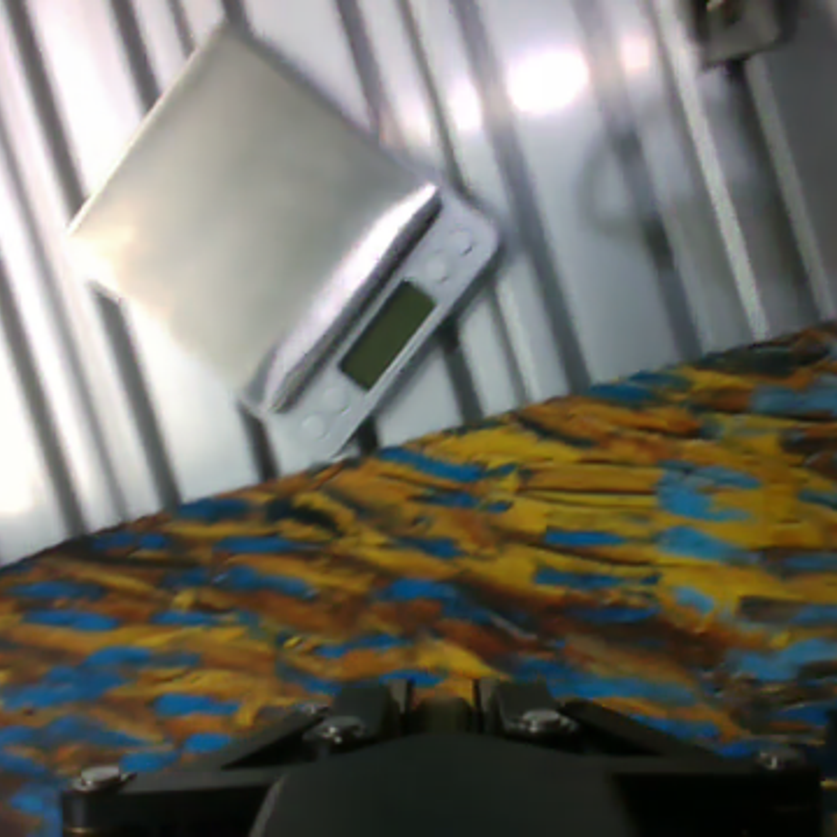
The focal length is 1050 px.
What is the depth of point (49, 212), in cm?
38.8
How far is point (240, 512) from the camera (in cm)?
38.3
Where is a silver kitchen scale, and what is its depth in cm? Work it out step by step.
Position in the image: (284, 242)
Edge pixels: (135, 135), (416, 349)
Apparent size = √((416 - 135)² + (349 - 135)²) = 353 px
Physical size ≈ 12.2 cm
Depth = focal length · physical size / apparent size = 1050 · 12.2 / 353 = 36.3 cm
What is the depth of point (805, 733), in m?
0.356
